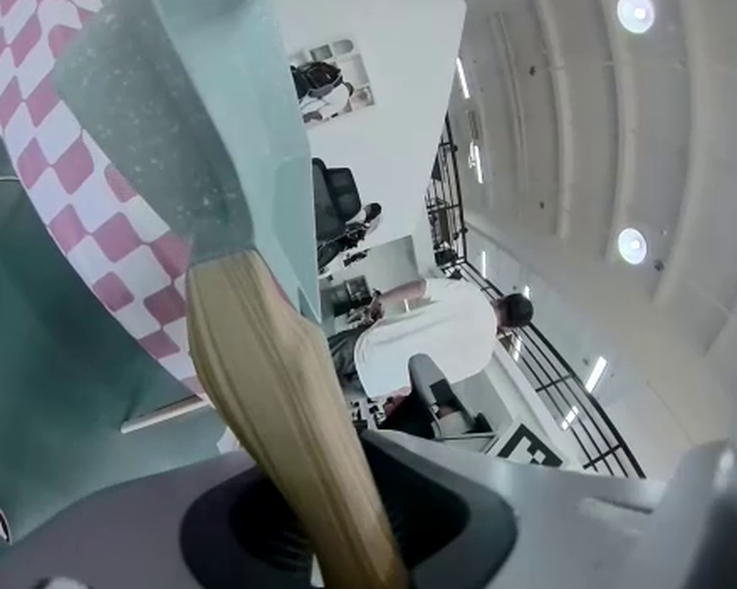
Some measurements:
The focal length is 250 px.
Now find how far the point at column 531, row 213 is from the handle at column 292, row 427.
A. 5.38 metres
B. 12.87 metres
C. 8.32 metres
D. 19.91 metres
C
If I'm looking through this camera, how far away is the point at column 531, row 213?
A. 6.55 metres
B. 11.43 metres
A
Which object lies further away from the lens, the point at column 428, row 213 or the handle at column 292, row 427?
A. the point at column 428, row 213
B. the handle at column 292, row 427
A
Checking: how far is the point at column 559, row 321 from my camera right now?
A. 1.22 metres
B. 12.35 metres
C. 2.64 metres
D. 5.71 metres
D
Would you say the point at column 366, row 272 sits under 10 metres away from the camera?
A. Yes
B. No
A
